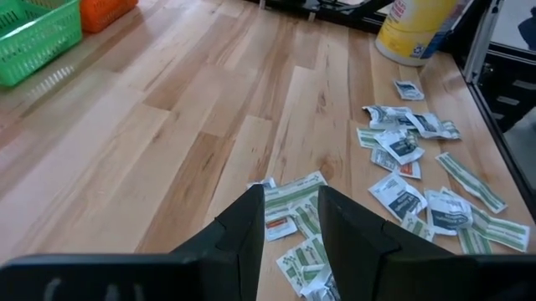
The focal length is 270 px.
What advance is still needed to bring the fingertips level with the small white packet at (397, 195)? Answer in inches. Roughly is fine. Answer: 7
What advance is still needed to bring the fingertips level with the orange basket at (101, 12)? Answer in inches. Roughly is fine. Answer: 14
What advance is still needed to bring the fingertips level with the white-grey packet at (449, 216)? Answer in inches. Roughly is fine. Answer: 6
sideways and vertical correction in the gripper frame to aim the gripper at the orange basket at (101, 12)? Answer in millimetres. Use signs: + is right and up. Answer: -260, 116
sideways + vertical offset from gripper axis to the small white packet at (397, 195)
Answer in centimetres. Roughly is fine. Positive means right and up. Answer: 13, -9
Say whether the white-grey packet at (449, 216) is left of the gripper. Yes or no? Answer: no
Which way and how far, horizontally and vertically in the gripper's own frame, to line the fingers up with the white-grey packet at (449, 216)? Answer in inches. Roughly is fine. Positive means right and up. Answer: 7, -4
